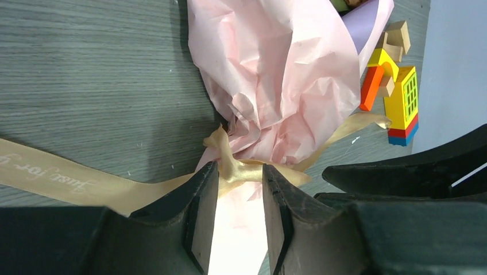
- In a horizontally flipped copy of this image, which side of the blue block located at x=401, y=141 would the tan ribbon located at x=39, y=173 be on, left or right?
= right
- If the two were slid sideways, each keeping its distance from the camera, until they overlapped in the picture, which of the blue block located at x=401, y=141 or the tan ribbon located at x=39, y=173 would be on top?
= the tan ribbon
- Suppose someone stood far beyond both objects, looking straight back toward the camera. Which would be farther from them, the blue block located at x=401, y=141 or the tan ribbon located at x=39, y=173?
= the tan ribbon
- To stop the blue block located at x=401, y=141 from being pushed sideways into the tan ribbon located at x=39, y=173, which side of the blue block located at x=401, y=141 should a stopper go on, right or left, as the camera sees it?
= left
